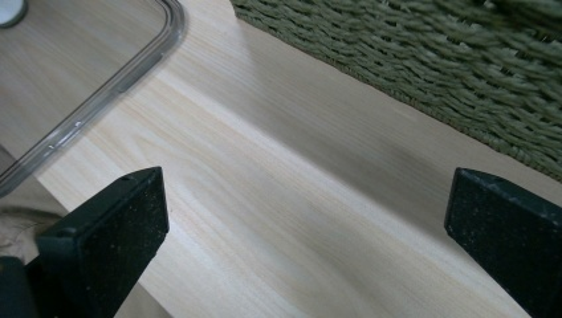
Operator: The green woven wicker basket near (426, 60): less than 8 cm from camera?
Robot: No.
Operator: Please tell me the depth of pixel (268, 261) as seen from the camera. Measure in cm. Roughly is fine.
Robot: 16 cm.
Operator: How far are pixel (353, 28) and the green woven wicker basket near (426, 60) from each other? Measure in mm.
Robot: 38 mm.
